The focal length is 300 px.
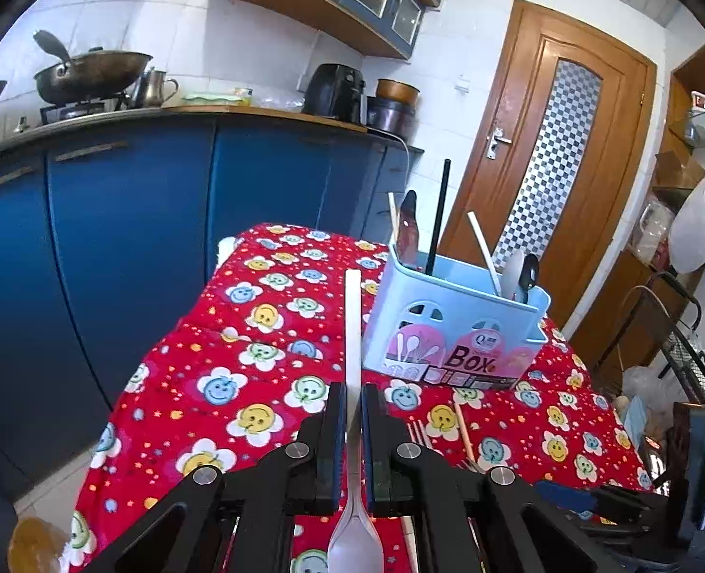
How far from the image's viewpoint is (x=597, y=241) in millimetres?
1158

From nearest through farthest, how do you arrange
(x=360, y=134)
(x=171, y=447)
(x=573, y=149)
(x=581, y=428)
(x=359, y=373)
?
(x=359, y=373), (x=171, y=447), (x=581, y=428), (x=360, y=134), (x=573, y=149)

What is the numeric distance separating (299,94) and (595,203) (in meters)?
1.578

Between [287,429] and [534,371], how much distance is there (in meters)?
0.347

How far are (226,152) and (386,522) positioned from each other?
73.1 centimetres

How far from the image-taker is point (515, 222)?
4.552ft

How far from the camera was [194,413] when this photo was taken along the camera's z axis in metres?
0.188

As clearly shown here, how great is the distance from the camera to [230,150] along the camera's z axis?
2.032 ft

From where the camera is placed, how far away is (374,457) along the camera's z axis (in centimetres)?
7.4

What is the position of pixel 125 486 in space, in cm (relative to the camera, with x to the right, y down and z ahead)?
(-14.6, 12.2, 11.6)

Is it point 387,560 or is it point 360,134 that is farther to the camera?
point 360,134

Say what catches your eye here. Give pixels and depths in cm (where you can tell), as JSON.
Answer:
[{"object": "wooden door", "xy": [557, 151], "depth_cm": 114.4}, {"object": "wire rack", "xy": [693, 360]}, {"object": "light blue utensil box", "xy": [455, 316], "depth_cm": 24.7}, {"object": "white plastic fork", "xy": [352, 321], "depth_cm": 12.6}]

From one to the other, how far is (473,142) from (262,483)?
1683 millimetres

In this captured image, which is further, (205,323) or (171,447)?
(205,323)

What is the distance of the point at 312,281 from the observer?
0.392m

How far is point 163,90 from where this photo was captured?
0.671 meters

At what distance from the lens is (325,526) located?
0.467ft

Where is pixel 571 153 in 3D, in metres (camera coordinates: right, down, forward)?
(1.089, -0.706, 1.107)
